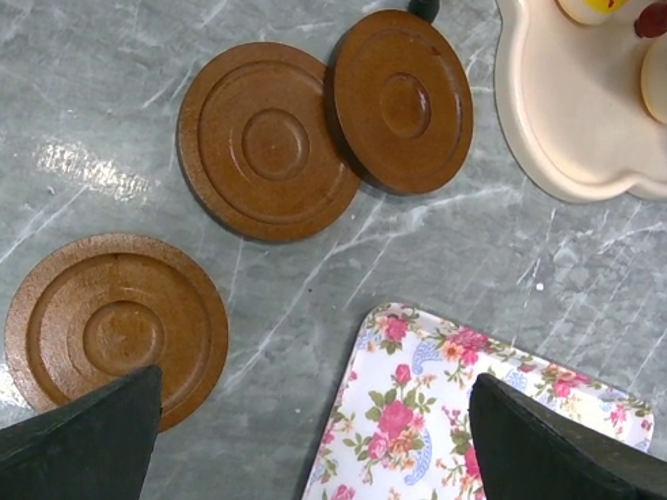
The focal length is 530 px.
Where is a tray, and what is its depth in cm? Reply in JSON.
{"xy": [579, 129], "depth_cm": 39.7}
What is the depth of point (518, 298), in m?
0.397
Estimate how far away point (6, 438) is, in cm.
9.3
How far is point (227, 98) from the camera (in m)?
0.288
